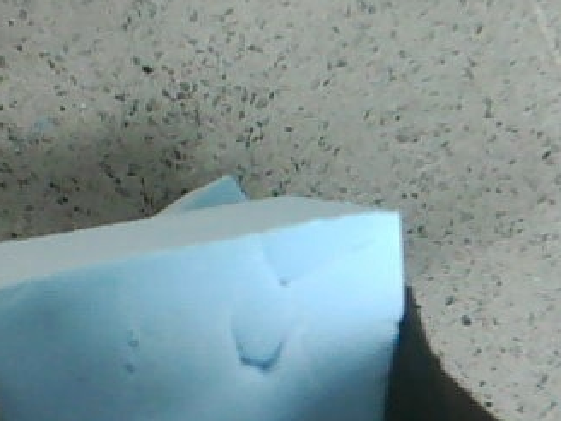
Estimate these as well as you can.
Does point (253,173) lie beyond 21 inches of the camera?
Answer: No
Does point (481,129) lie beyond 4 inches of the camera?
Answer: Yes
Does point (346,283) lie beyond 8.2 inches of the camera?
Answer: No
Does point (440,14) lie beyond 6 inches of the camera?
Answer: Yes
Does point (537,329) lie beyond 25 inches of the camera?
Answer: No
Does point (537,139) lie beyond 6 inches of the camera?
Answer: Yes
